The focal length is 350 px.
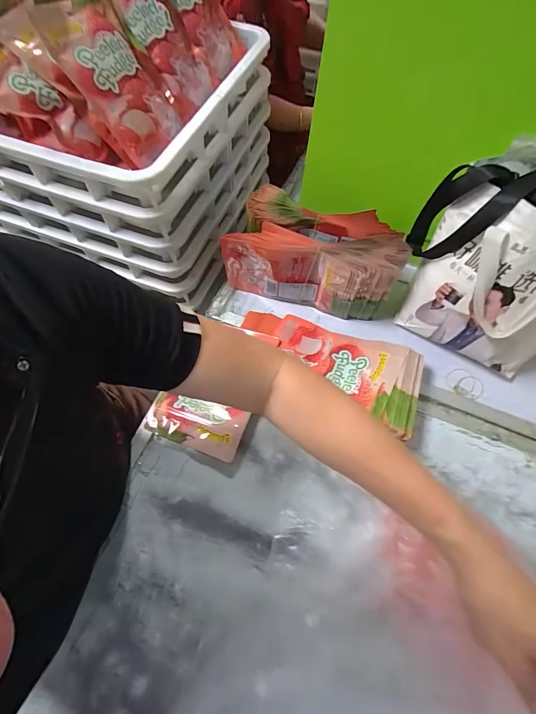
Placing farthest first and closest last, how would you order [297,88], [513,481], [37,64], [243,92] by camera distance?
[297,88] > [243,92] > [513,481] > [37,64]

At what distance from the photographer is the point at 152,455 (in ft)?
1.780

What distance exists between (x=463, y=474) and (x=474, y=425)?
89 mm

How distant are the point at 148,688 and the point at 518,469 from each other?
0.582 meters

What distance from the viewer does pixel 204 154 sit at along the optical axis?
578mm

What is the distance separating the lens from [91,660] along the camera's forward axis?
42.2cm

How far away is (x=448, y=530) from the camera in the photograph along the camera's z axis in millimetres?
298

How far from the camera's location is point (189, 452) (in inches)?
21.50

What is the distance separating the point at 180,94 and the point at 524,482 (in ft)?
2.660

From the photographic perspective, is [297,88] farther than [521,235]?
Yes

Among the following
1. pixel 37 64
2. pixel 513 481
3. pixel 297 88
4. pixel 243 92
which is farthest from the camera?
pixel 297 88

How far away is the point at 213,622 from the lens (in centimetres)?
44.1

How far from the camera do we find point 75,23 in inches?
16.91

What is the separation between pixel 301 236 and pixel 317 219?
0.055m

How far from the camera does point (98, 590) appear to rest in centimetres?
45.1

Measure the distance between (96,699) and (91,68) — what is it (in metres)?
0.770

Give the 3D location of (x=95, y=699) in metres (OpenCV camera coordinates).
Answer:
(-0.199, 0.392, 0.409)

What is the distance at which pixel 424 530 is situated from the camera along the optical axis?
1.021 ft

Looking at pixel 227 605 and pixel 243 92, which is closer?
pixel 227 605

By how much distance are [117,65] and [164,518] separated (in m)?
0.629

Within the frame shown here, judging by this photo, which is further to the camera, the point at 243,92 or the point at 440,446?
the point at 243,92

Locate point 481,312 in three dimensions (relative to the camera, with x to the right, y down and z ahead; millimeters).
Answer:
(316, -67, 527)

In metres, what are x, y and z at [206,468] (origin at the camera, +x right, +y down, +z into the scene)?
(-0.094, 0.169, 0.537)
